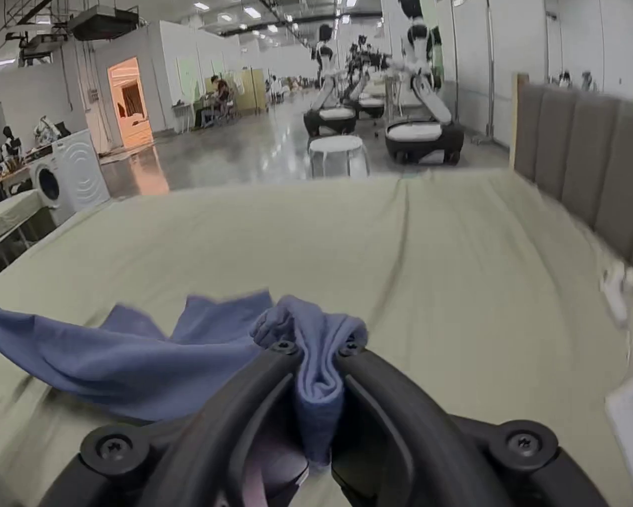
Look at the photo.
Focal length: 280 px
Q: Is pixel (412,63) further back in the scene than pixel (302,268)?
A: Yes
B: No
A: A
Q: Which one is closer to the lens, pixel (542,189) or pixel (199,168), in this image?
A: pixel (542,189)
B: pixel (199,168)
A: A
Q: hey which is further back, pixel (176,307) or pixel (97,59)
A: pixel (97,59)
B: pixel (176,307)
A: A
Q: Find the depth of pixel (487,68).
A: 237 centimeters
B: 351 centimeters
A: A
